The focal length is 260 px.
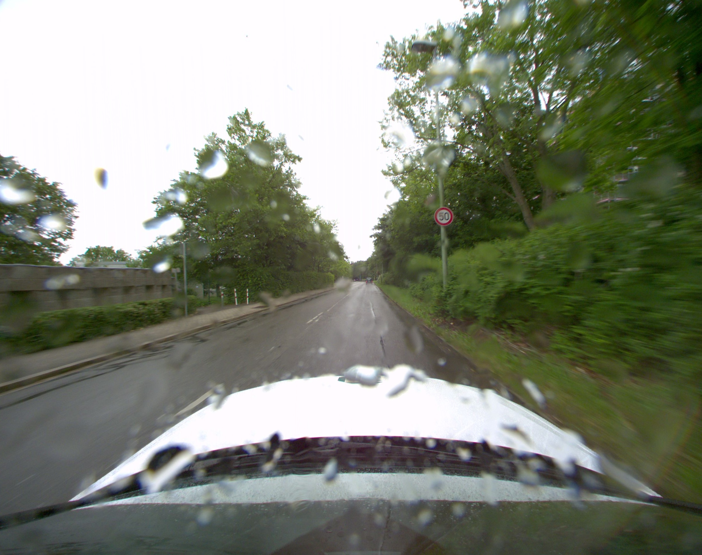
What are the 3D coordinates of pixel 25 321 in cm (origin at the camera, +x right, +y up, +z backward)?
(-758, -102, -603)

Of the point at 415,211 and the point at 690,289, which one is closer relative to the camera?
the point at 690,289

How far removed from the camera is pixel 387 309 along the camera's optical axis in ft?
41.0

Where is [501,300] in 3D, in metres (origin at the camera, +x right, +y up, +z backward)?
(2.84, -0.48, -5.12)

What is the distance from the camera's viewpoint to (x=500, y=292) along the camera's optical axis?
4.79 m

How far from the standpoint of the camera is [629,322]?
3126 mm

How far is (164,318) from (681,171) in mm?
14102

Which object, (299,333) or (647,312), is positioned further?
(299,333)

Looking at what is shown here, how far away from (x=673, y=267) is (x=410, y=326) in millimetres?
5929

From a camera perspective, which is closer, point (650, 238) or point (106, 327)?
point (650, 238)

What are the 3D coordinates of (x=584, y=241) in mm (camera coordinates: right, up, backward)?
(3108, 456, -3569)

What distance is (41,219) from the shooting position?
22256mm

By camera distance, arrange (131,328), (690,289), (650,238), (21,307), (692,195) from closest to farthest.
(690,289), (692,195), (650,238), (21,307), (131,328)

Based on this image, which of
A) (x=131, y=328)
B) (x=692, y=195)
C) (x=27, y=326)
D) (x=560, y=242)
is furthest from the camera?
(x=131, y=328)

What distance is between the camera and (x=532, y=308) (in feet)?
14.1

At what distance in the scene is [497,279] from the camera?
4.78 m

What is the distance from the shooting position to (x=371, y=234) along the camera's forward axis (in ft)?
110

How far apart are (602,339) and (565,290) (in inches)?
29.0

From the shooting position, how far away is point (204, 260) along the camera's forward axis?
2064 cm

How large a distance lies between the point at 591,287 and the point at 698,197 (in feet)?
4.23

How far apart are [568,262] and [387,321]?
19.3ft

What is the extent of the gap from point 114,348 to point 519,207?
740 inches

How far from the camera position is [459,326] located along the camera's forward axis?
6629 mm
